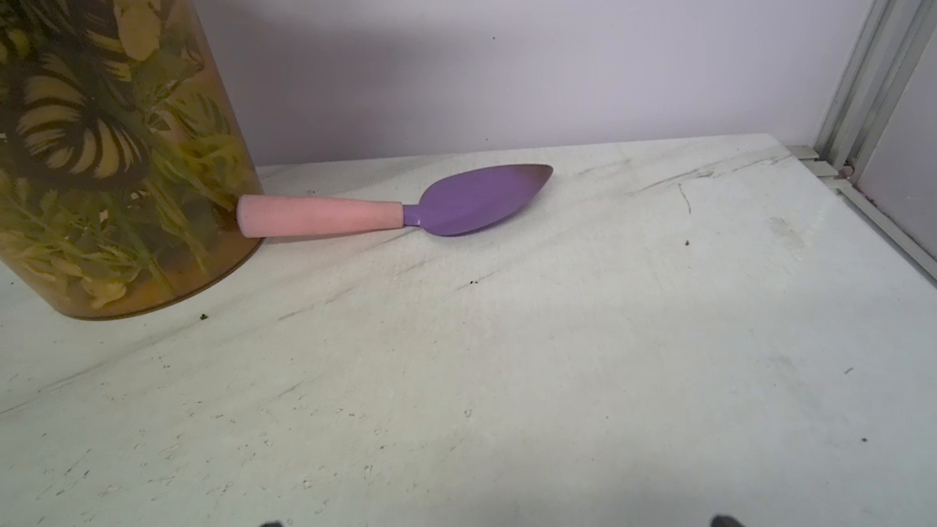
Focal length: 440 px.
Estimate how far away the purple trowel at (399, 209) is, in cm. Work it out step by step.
True size ≈ 19.8 cm
Edges: (239, 228), (537, 193)
Size in pixels = √((537 − 239)² + (228 − 193)²) = 300 px
Depth = focal length × true size ÷ size in pixels = 440 × 19.8 ÷ 300 = 29.0 cm
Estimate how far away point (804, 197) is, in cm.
31.3
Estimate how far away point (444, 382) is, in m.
0.217
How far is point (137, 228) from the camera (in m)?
0.239
